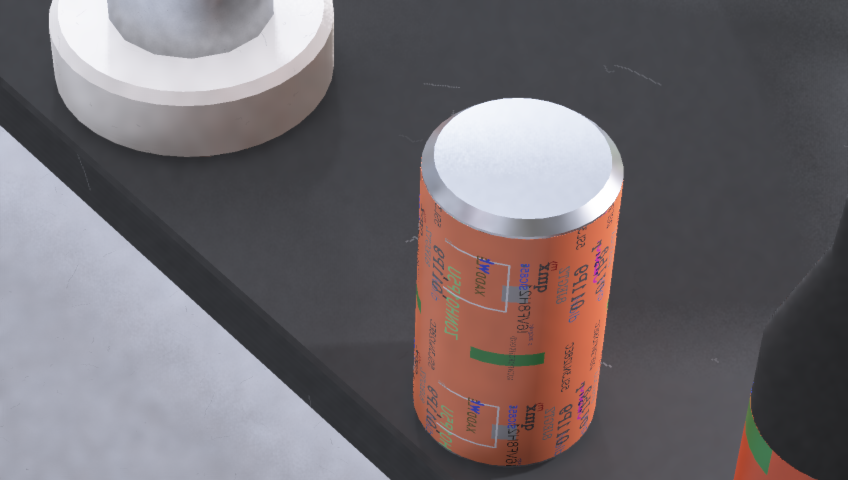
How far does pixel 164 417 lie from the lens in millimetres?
1669

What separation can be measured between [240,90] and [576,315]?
0.204 m

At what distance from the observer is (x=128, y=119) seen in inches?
34.51

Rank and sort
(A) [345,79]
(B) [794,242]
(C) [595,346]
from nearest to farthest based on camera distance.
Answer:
(C) [595,346]
(B) [794,242]
(A) [345,79]

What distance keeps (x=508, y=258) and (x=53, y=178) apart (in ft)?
3.938

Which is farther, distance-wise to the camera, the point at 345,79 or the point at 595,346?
the point at 345,79

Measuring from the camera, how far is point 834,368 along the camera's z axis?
1.999ft

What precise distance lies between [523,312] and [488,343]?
0.020 m

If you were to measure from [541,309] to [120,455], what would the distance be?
96.9cm

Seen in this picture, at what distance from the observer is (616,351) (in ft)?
2.695

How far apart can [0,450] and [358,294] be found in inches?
34.06

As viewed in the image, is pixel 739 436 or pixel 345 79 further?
pixel 345 79

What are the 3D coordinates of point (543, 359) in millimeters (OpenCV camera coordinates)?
(40, 40, 737)

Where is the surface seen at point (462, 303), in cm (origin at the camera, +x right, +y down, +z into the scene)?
(1.3, 2.1, 72.4)

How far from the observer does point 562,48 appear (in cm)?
94.5

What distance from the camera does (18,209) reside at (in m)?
1.825

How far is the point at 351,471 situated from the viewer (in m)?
1.637

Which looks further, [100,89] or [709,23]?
[709,23]

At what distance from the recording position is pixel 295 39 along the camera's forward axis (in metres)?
0.890

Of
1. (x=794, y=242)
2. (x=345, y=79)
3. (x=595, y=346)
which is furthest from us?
(x=345, y=79)

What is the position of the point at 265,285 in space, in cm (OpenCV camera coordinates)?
(-6.0, 1.7, 84.1)

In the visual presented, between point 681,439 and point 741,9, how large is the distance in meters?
0.251

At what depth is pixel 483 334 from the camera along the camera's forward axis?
729 mm
